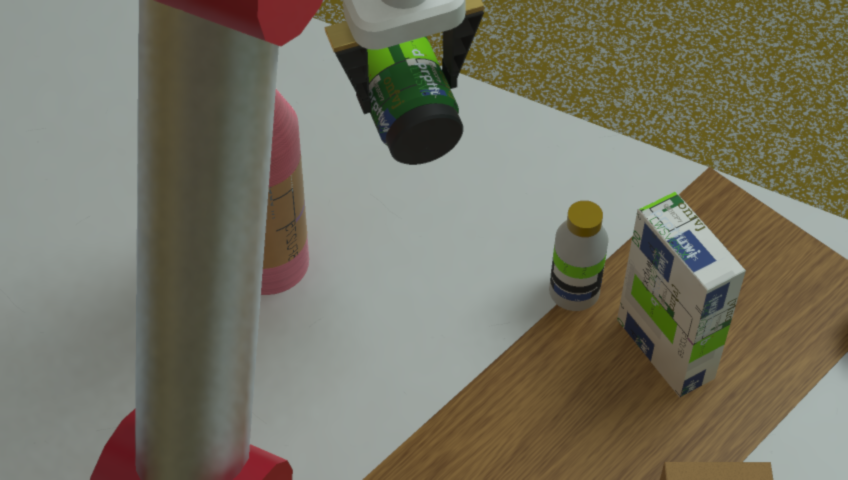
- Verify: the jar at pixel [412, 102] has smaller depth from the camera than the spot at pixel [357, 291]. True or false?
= True.
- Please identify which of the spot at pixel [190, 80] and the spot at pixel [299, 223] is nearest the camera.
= spot at pixel [190, 80]
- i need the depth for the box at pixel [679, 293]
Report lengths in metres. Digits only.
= 1.30
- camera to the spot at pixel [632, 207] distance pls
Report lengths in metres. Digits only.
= 1.51
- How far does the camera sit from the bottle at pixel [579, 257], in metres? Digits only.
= 1.37
